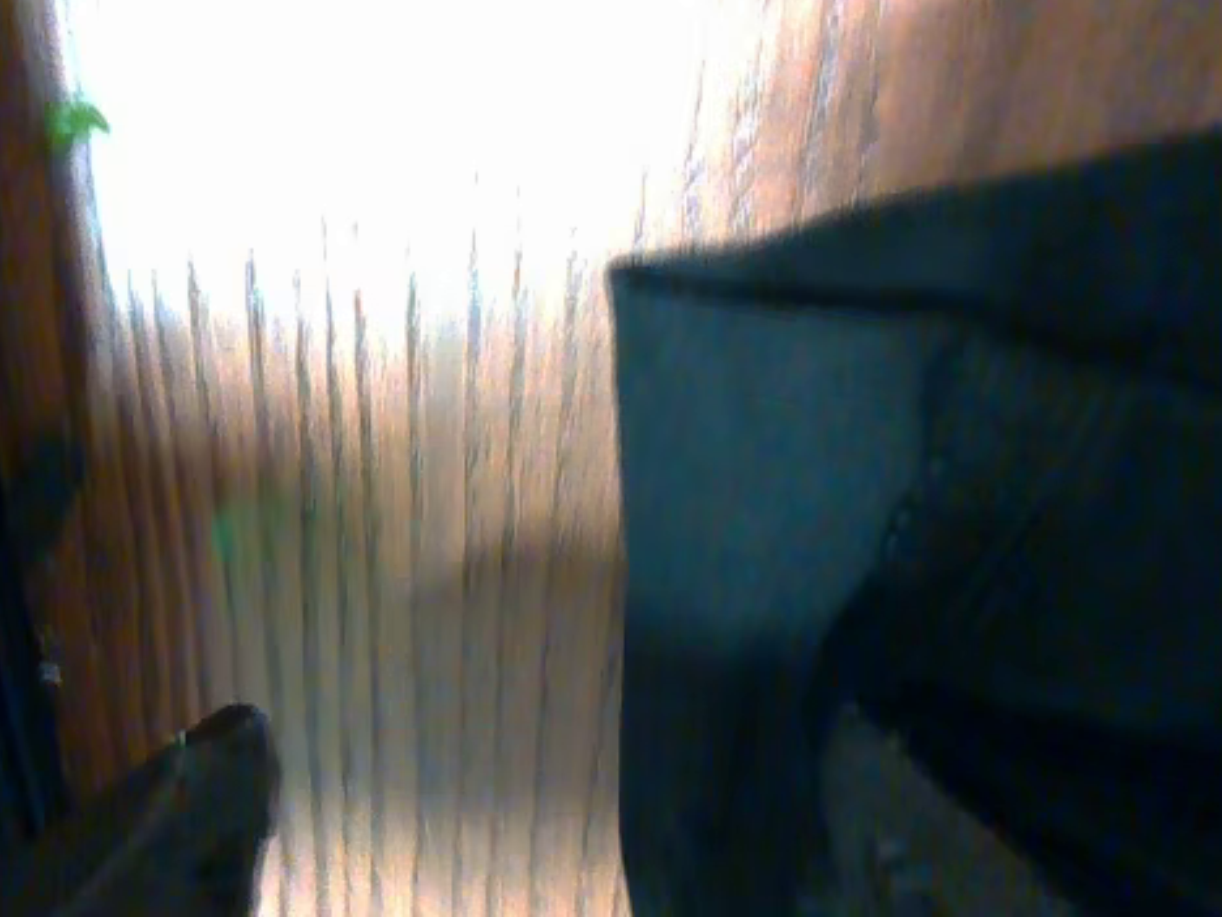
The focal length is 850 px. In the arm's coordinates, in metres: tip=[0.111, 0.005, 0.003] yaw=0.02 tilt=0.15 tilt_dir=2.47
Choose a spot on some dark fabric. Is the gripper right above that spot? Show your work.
Dark fabric: at (990, 523)
Where the gripper would land: (564, 650)
Error right in the picture ≈ 0.046 m
Error up in the picture ≈ 0.027 m
Picture right, in the arm's axes = (cos(yaw), sin(yaw)) = (cos(0.02), sin(0.02)) = (1.000, 0.020)
Picture up, in the arm's axes = (-sin(yaw), cos(yaw)) = (-0.020, 1.000)
Move = error right × picture right + error up × picture up = 0.046 × (1.000, 0.020) + 0.027 × (-0.020, 1.000) = (0.045, 0.028) m
Goal = tip + move = (0.111, 0.005) + (0.045, 0.028) = (0.156, 0.033) m
Length of the move = √(0.045² + 0.028²) = 0.053 m
Lined up (within 0.02 m)? 0.053 ≥ 0.02, so no
